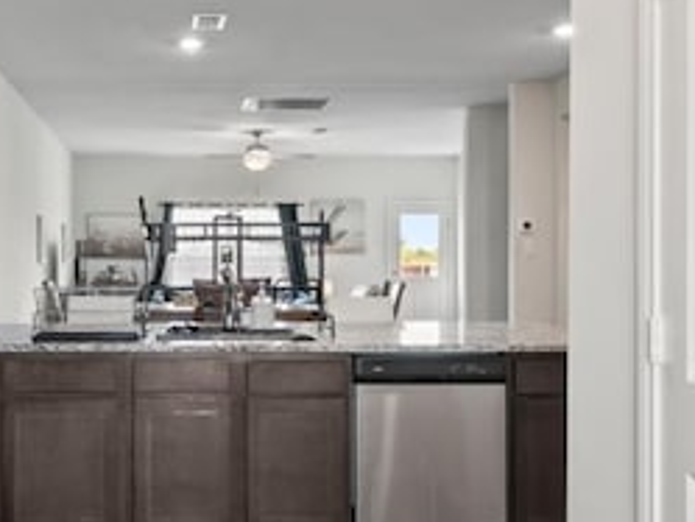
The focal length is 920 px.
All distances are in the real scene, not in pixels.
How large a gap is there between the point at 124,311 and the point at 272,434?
3.53 meters

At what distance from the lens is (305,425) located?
3.83m

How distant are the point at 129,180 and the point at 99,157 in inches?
18.5

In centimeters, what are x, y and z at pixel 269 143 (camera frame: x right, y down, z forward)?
(-87, -127, 1004)

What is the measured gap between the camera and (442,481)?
3.92m

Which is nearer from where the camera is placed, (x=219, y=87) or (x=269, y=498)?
(x=269, y=498)

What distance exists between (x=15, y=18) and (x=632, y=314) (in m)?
3.66

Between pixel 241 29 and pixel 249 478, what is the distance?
98.7 inches

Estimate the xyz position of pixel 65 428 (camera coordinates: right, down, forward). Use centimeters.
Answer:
(-115, 69, 365)

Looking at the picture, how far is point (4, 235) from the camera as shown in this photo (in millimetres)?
6339

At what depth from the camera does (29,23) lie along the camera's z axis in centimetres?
471

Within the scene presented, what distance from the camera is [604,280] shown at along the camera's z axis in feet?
7.29

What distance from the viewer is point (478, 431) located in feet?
13.0

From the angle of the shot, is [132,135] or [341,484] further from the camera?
[132,135]

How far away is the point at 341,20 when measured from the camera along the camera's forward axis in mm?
4985

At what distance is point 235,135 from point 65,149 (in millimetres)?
2177

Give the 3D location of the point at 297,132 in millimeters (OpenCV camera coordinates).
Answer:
(-526, -1268, 9221)

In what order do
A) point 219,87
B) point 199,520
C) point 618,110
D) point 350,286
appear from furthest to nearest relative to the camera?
point 350,286 > point 219,87 > point 199,520 > point 618,110

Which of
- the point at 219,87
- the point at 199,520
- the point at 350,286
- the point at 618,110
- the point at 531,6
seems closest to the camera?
the point at 618,110

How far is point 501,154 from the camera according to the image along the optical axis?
800 centimetres

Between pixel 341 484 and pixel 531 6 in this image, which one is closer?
pixel 341 484

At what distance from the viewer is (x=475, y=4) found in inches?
189

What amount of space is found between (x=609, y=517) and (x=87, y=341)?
226 cm
